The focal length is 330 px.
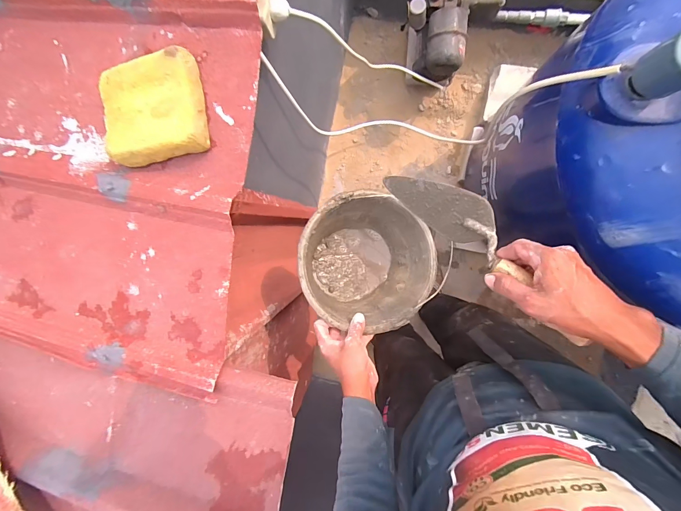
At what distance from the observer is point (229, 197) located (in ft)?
1.49

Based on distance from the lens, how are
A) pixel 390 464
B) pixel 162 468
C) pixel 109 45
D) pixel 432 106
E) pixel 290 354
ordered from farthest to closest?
pixel 432 106 → pixel 290 354 → pixel 162 468 → pixel 109 45 → pixel 390 464

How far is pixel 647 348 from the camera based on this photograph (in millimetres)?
308

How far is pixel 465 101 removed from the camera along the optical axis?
124.4cm

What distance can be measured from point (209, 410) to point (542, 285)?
51.5 centimetres

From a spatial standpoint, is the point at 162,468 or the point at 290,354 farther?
the point at 290,354

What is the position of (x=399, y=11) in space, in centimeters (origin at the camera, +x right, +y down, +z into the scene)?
(21.5, -89.2, 121.4)

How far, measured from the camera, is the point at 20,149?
53.6 centimetres

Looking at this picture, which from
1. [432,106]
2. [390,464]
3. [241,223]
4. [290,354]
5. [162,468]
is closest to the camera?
[390,464]

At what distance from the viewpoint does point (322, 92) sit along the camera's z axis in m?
1.14

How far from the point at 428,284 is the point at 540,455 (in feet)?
1.17

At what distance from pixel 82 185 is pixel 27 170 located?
11.6cm

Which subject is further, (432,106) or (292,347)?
(432,106)

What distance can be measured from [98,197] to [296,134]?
510mm

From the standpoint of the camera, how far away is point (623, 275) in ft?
1.64

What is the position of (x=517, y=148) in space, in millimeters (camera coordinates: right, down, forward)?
(528, -319, 988)

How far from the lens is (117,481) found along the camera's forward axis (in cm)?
55.3

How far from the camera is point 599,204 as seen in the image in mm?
480

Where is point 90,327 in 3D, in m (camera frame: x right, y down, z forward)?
(-0.415, 0.118, 0.548)

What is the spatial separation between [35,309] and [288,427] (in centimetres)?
48.7

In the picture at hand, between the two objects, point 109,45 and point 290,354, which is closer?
point 109,45

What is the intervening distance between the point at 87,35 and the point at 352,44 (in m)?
1.00

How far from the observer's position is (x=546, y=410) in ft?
1.25
